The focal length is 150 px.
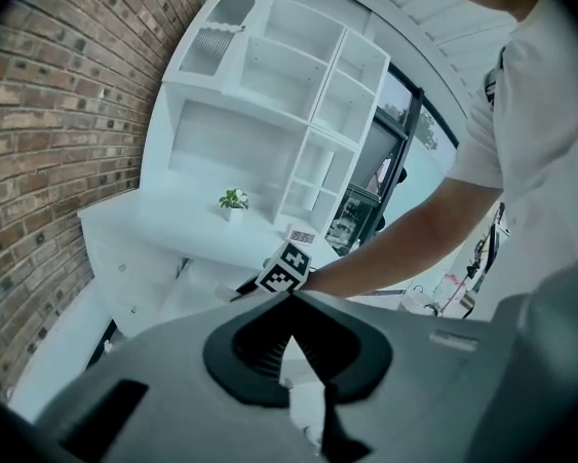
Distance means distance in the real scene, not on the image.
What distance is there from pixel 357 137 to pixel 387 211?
1366mm

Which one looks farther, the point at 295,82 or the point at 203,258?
the point at 295,82

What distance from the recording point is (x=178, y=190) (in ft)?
2.299

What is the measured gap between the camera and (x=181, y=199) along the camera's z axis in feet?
2.072

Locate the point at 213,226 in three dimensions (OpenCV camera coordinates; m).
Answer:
(-0.289, -0.017, 0.554)

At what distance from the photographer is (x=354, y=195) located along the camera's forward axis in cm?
149.3

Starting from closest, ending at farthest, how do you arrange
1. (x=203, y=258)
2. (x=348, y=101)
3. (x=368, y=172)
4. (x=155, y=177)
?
1. (x=203, y=258)
2. (x=155, y=177)
3. (x=348, y=101)
4. (x=368, y=172)

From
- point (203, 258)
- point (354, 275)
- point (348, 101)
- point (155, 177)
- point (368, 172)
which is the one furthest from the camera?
point (368, 172)

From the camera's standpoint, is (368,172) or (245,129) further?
(368,172)

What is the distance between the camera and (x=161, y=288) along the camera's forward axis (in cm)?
38.4

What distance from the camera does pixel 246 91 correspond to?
65.1 centimetres

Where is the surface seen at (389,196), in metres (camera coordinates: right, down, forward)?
(1.147, -0.380, 1.566)

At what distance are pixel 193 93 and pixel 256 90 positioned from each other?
343mm

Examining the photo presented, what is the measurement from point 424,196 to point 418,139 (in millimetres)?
823

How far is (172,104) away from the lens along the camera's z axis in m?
0.518

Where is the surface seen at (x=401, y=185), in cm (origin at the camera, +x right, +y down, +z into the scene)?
(139.4, -54.4, 162.1)

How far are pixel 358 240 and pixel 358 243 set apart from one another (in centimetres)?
3.8

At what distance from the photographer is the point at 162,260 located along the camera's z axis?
14.60 inches

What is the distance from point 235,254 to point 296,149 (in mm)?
569

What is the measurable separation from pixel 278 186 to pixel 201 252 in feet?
2.314

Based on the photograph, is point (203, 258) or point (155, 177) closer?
point (203, 258)

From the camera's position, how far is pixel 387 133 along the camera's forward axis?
4.466ft

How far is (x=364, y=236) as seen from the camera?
1.745 meters
